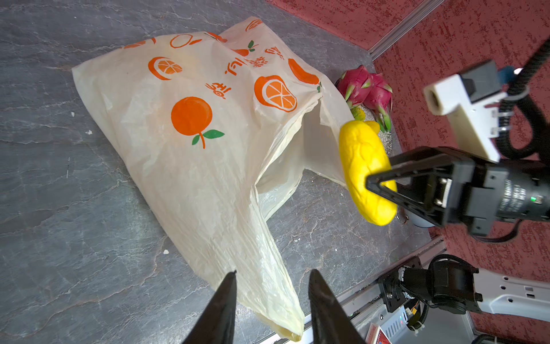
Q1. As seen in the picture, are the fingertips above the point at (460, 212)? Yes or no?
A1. No.

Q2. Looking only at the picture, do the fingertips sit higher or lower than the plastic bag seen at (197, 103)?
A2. Lower.

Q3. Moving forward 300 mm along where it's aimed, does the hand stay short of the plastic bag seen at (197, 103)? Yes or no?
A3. No.

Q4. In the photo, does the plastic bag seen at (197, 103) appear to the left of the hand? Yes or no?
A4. Yes.

